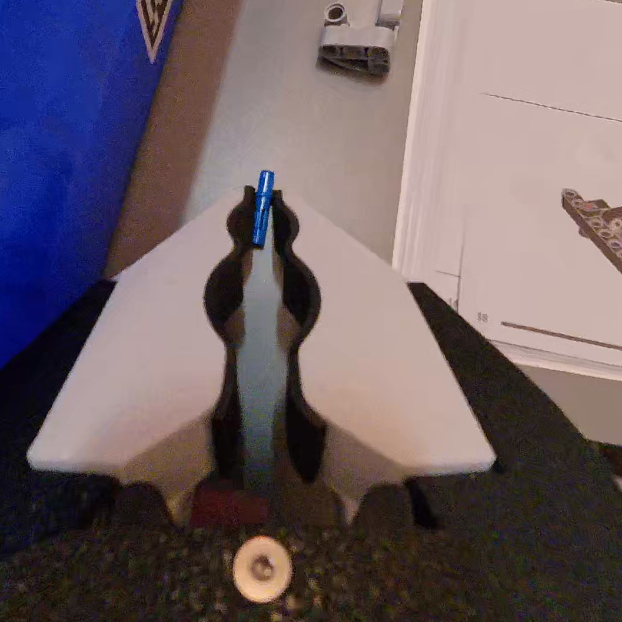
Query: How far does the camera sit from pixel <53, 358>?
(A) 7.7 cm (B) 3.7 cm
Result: A
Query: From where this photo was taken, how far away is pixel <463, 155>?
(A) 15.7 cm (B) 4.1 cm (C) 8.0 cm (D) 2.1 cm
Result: A
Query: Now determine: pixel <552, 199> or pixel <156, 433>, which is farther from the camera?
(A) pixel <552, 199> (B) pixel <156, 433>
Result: A
